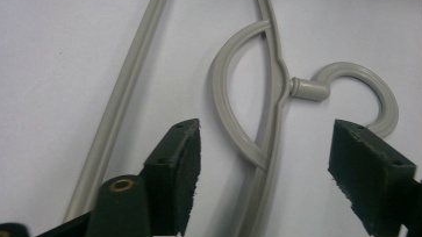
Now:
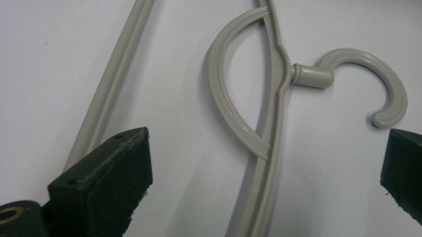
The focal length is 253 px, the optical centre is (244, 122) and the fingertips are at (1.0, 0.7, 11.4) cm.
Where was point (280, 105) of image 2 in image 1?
[279, 117]
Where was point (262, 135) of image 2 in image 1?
[260, 146]
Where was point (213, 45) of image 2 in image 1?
[217, 58]
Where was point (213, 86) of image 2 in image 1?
[216, 97]
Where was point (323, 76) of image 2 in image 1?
[320, 89]
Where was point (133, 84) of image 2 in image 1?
[141, 94]
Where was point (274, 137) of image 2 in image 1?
[272, 148]
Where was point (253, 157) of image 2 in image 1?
[252, 166]
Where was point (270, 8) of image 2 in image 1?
[272, 21]
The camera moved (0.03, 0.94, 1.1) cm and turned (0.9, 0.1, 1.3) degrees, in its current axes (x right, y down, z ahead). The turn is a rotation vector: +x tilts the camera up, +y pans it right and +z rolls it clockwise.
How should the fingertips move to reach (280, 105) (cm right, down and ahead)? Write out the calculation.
Match in image 1: (279, 117)
Lens distortion: small
Corrected for the turn = (279, 117) rotated by (-0.9, -0.1, -1.3) degrees = (278, 120)
Disparity in y = 120 - 105 = 15 px
Pixels from centre = 120 - 122 = -2 px
Depth = (focal length * move down - pixels from centre * move ahead) / disparity = (253 * 0.94 - (-2) * 1.1) / 15 = (237.82 - (-2.2)) / 15 = 240.02 / 15 = 16.0 cm
Right of the camera = (x - centre x) * depth / focal length = (280 - 244) * 16.0 / 253 = 2.3 cm
Down from the camera = (y - centre y) * depth / focal length = (105 - 122) * 16.0 / 253 = -1.1 cm
From the fingertips = (right, down, depth) - fingertips = (2.3, -1.1, 16.0) - (1.0, 0.7, 11.4) = (1.3, -1.8, 4.6) cm
Between the fingers? no
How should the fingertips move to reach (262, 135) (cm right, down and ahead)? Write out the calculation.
Match in image 1: (260, 146)
Lens distortion: small
Corrected for the turn = (260, 146) rotated by (-0.9, -0.1, -1.3) degrees = (260, 150)
Disparity in y = 150 - 135 = 15 px
Pixels from centre = 150 - 122 = 28 px
Depth = (focal length * move down - pixels from centre * move ahead) / disparity = (253 * 0.94 - 28 * 1.1) / 15 = (237.82 - 30.8) / 15 = 207.02 / 15 = 13.8 cm
Right of the camera = (x - centre x) * depth / focal length = (262 - 244) * 13.8 / 253 = 1.0 cm
Down from the camera = (y - centre y) * depth / focal length = (135 - 122) * 13.8 / 253 = 0.7 cm
From the fingertips = (right, down, depth) - fingertips = (1.0, 0.7, 13.8) - (1.0, 0.7, 11.4) = (0.0, 0.0, 2.4) cm
Between the fingers? no
